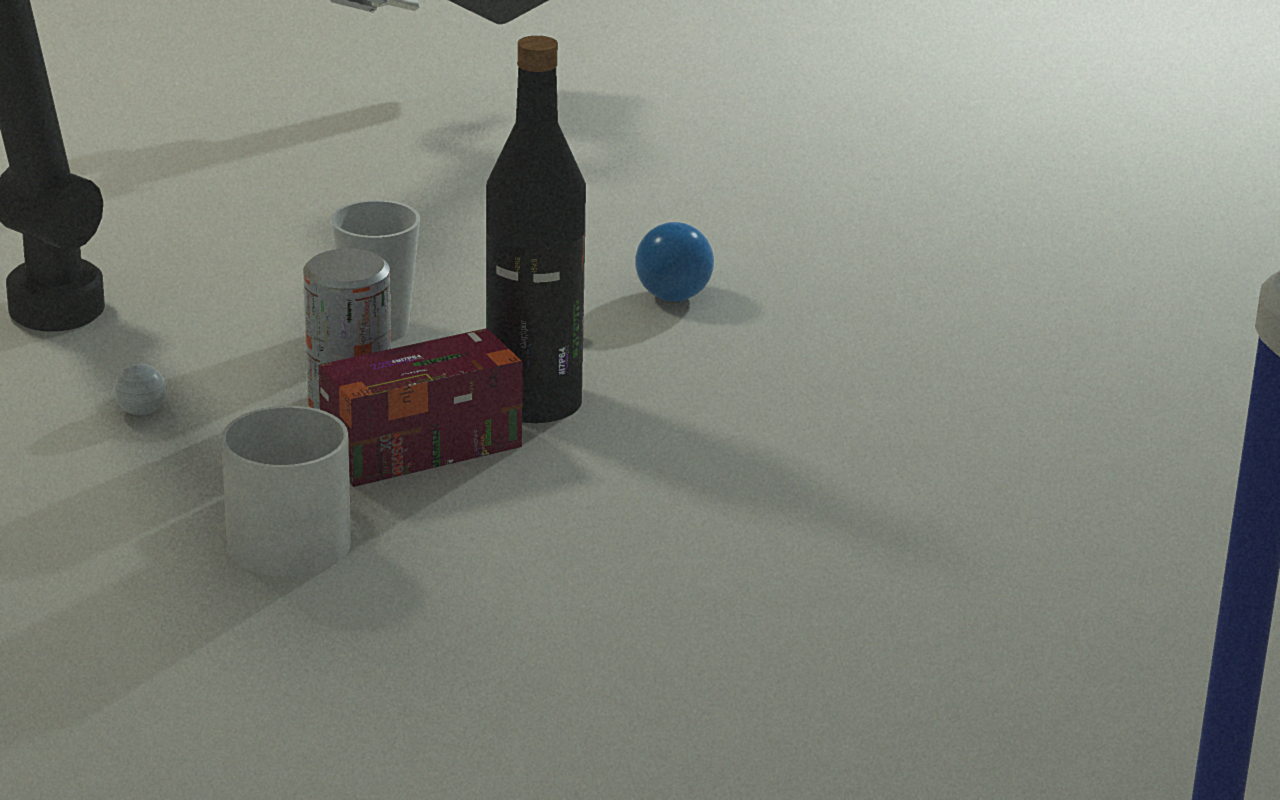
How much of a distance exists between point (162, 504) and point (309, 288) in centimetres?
20.3

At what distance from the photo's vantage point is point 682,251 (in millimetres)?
2391

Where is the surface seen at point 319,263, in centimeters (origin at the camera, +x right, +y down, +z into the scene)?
(-24.5, -10.4, 220.0)

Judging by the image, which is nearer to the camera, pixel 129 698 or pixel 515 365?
pixel 129 698

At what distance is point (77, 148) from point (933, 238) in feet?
2.62

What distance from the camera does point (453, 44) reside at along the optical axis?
2933mm

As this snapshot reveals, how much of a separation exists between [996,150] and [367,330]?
2.584ft

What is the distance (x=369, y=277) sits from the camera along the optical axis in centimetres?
218.1

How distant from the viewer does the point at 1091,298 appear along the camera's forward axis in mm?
2458

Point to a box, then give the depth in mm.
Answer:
(425, 404), 2143 mm

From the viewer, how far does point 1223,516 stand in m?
2.14

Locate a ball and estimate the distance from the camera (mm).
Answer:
(140,389), 2209 mm

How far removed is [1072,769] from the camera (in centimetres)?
185.4

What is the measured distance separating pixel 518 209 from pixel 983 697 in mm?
522

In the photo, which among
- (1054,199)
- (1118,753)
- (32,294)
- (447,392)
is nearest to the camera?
(1118,753)

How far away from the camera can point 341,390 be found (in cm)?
212.3

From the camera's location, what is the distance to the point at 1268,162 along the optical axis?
107.22 inches

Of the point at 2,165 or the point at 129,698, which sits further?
the point at 2,165

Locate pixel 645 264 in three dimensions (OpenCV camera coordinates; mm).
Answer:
(5, -113, 2401)
